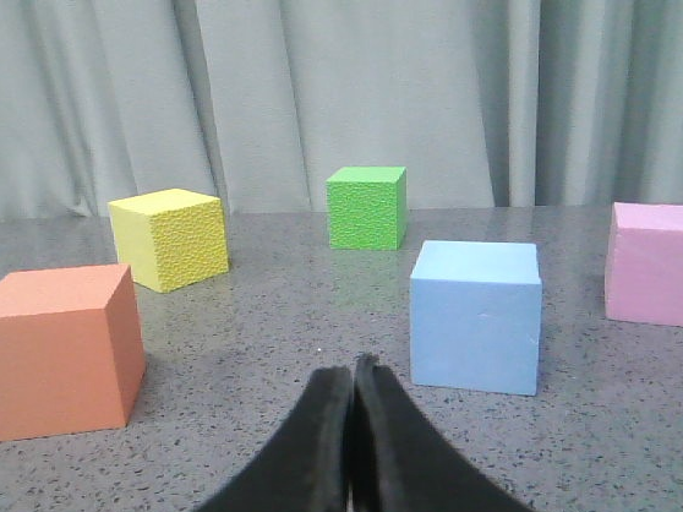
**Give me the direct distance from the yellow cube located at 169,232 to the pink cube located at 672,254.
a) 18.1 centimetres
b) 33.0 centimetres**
b

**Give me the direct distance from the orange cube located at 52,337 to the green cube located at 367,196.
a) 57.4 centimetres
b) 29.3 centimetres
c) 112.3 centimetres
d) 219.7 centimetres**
b

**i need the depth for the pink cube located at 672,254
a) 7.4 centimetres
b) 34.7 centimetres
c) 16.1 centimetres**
b

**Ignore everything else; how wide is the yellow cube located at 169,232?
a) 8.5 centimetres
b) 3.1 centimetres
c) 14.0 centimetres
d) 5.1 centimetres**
a

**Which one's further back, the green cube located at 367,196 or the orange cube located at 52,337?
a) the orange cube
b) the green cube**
b

